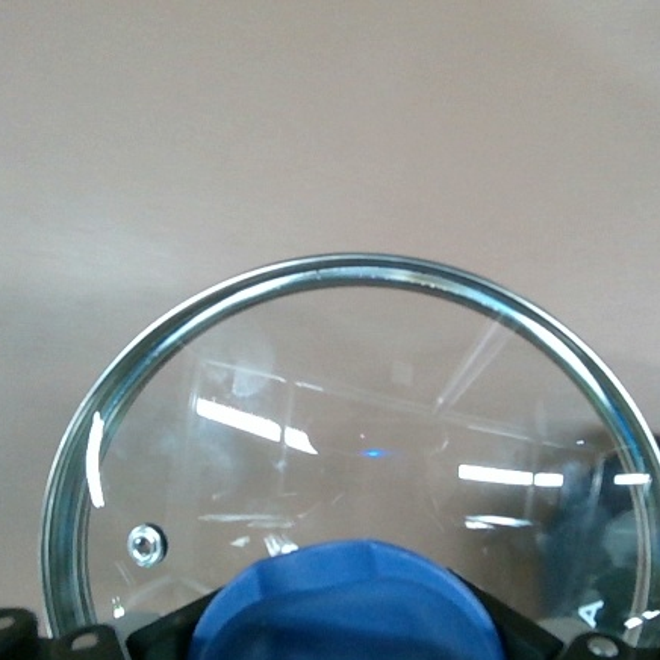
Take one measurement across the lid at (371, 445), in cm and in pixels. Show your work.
Real span ≈ 17.5 cm
Opposite edges: (62, 440), (657, 451)
Apparent span = √((657 - 62)² + (451 - 440)²) = 595 px
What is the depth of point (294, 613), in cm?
11.7
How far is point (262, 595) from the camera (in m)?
0.12
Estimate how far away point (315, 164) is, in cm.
33.7
